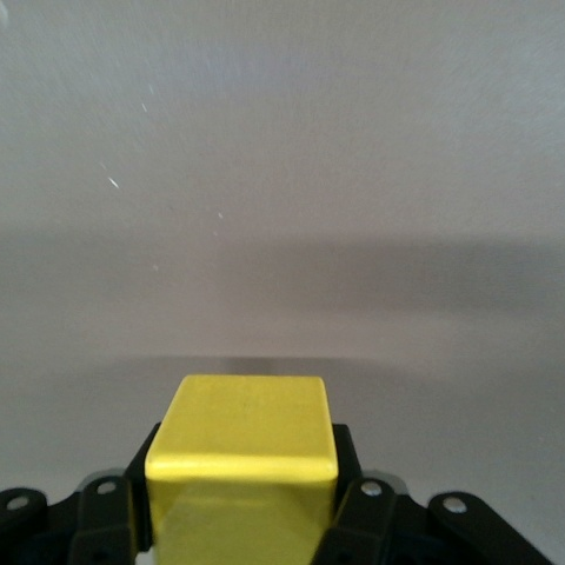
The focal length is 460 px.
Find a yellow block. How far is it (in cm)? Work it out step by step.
Location: (243, 465)
Edges: (145, 469), (338, 469)
Apparent size = 338 - 145 = 193 px
Real size ≈ 5.1 cm
Distance from the camera = focal length · real size / apparent size = 460 · 5.1 / 193 = 12.2 cm
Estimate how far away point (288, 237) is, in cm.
18.4
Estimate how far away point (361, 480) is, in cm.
11.9
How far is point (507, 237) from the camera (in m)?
0.186
